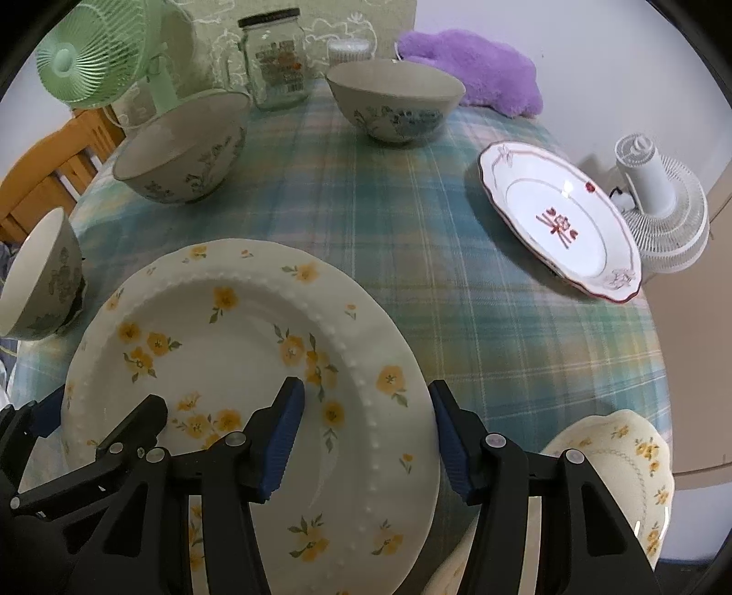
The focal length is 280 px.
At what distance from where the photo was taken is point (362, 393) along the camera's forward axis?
10.0 centimetres

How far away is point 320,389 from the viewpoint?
0.376ft

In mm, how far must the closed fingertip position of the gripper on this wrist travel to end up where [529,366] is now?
103

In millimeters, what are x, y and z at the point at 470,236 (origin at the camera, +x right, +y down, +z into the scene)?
(78, -56, 190)

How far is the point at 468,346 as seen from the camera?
156 mm

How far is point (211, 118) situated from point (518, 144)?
287 millimetres

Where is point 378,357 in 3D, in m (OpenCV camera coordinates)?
(0.006, 0.017, 0.106)

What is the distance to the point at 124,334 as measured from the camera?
0.113m

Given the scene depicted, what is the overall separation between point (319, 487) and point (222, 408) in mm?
61

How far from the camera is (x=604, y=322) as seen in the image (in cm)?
16.5

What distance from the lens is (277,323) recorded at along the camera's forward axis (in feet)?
0.409

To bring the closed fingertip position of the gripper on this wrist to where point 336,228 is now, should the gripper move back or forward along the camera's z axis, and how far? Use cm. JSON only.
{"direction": "forward", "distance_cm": 5.9}

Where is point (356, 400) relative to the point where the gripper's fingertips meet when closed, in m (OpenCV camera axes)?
(-0.004, -0.004, -0.028)

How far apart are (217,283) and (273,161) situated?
159 mm

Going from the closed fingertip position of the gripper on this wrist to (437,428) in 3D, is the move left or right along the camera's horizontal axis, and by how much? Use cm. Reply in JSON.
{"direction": "right", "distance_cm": 2.6}

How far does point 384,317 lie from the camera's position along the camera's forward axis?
114 mm

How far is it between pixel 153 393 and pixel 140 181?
0.139m

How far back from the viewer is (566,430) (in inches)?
3.99

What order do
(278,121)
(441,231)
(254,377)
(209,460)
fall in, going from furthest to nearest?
(278,121), (441,231), (254,377), (209,460)

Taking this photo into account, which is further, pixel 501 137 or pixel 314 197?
pixel 501 137

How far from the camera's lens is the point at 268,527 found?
9.7cm

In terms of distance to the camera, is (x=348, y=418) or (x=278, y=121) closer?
(x=348, y=418)

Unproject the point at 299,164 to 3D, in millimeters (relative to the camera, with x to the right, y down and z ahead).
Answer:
(-56, -131, 219)

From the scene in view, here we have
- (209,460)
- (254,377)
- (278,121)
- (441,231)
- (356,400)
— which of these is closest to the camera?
(209,460)

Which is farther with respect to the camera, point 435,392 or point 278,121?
point 278,121

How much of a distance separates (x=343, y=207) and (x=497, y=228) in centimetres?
11.9

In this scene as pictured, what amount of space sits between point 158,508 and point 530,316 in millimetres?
207
